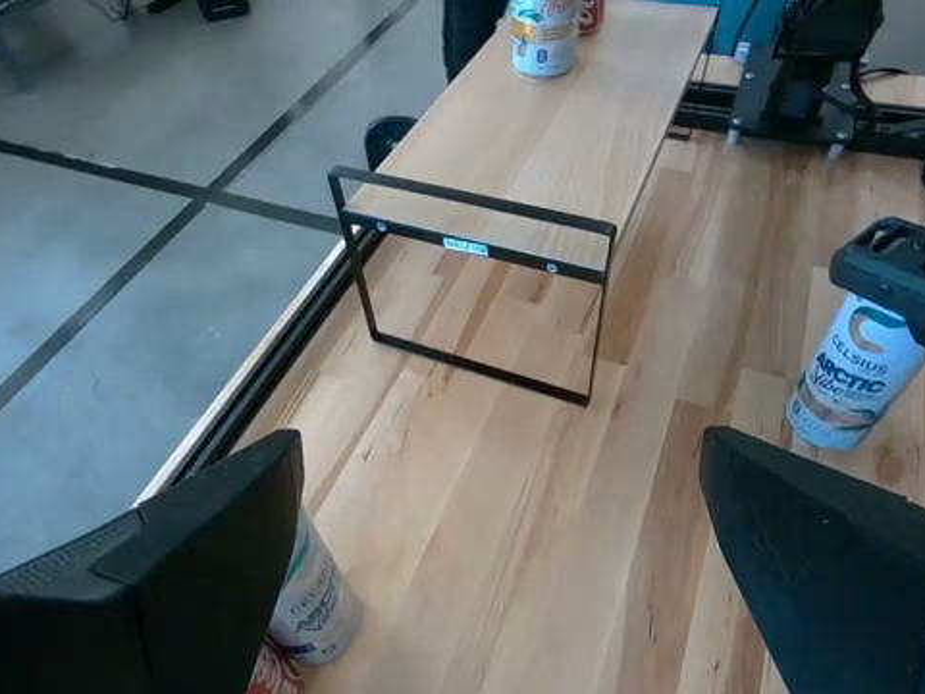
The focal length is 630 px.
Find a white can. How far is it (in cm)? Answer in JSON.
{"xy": [552, 60], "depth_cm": 53.8}
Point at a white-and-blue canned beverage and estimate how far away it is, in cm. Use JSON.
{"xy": [870, 359], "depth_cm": 37.7}
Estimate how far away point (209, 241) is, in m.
2.07
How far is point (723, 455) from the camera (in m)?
0.10
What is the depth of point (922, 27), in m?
0.82
